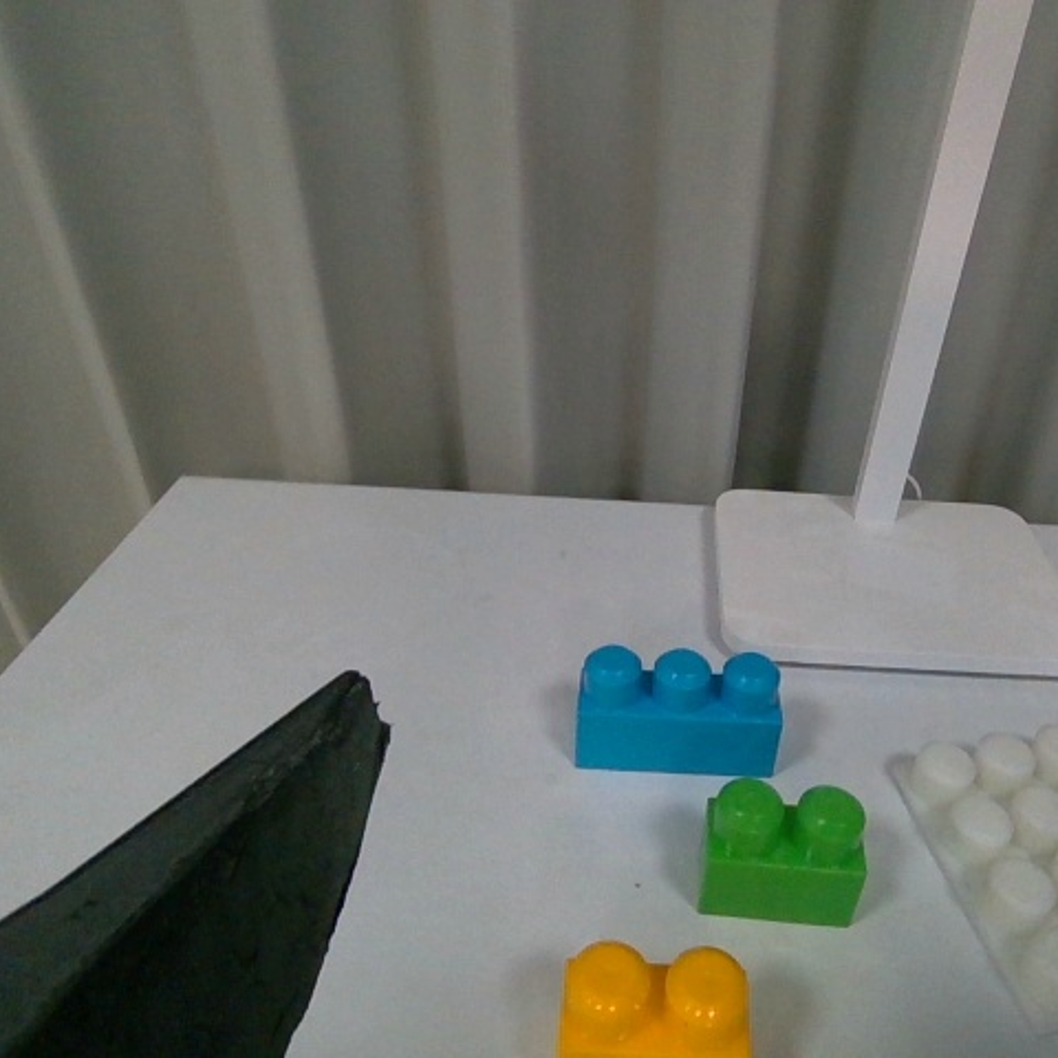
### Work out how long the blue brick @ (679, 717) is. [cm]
9.4

